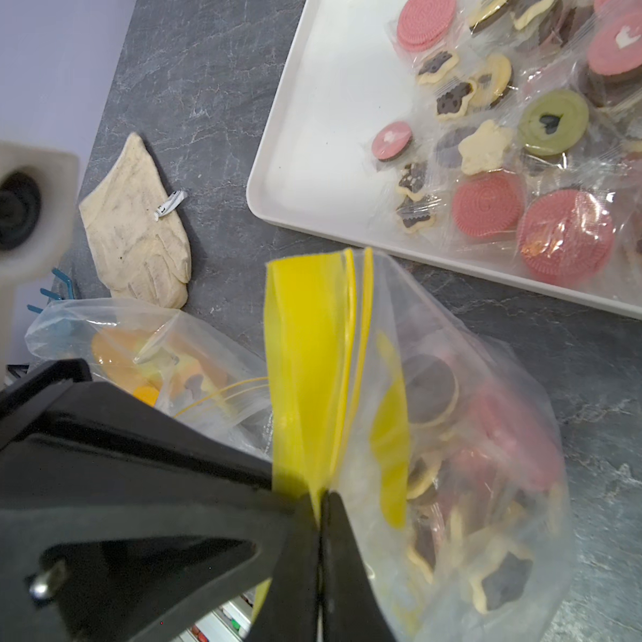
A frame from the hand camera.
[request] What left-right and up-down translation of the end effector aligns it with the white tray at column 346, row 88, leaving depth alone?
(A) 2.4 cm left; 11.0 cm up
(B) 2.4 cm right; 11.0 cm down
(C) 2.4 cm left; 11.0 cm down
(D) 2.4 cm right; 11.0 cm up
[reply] D
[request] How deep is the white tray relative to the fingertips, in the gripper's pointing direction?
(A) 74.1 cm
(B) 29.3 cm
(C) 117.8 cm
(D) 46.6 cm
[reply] B
